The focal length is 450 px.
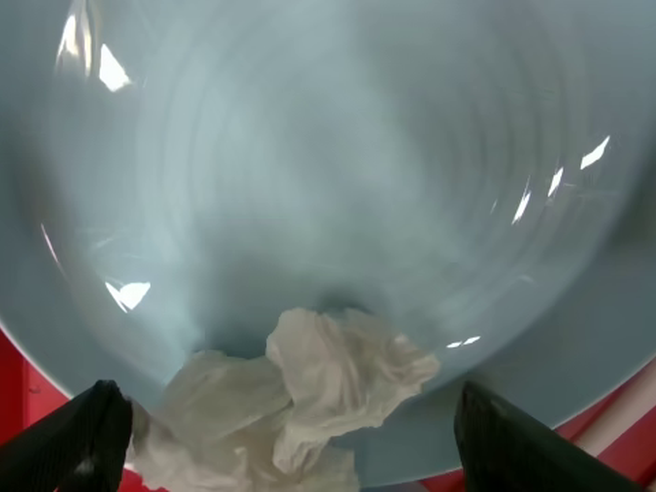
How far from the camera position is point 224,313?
12.7cm

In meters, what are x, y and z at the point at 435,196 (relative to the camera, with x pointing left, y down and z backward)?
(-0.029, -0.013, -0.122)

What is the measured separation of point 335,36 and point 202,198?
0.165ft

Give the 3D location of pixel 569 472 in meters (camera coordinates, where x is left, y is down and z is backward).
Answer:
(-0.032, 0.030, -0.061)

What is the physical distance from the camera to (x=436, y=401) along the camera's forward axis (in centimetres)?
14.5

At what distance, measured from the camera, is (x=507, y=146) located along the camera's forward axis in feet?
0.389

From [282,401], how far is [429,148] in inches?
2.90

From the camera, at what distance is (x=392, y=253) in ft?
0.417

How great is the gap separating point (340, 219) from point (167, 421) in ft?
0.217

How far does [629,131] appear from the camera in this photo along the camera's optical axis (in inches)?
4.74

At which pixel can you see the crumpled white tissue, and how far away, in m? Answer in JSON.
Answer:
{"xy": [299, 390], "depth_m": 0.105}

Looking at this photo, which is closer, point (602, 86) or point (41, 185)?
point (41, 185)

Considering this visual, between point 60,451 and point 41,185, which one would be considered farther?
point 41,185

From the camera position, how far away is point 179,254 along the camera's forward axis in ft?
0.383

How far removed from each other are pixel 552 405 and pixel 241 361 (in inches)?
3.73

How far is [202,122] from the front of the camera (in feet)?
0.340

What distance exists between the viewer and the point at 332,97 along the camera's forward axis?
106mm
